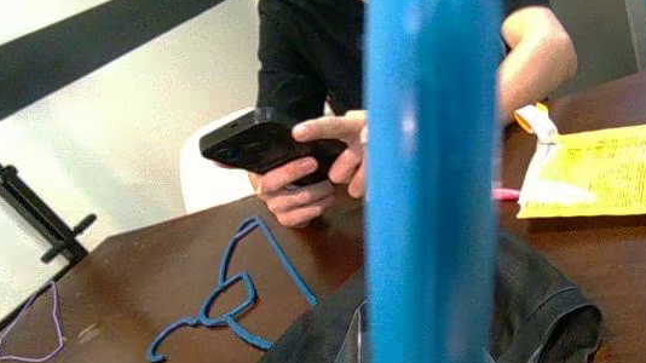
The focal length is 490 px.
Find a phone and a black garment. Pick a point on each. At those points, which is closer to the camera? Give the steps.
Phone: pixel (255, 143), depth ≈ 42.0 cm
Black garment: pixel (311, 18), depth ≈ 76.9 cm
Comparison: 42.0 < 76.9
Closer to the camera: phone
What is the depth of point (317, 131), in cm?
41.9
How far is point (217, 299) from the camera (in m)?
0.55
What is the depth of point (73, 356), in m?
0.62
